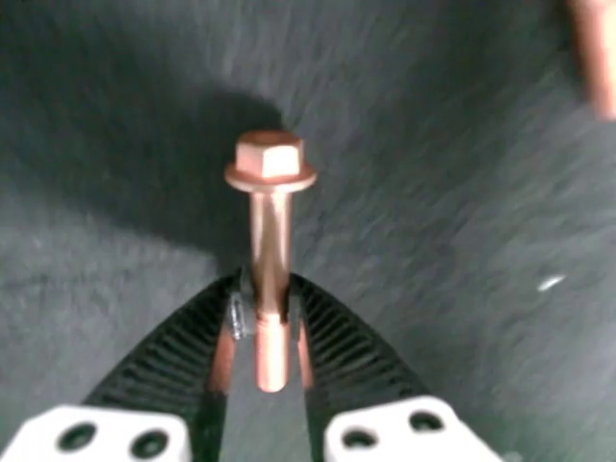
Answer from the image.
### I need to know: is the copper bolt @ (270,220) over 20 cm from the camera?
No.

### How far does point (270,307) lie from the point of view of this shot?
12.2 cm.

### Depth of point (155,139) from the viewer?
11.2 cm.

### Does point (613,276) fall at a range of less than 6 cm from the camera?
No.

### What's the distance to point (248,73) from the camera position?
10.2 cm.

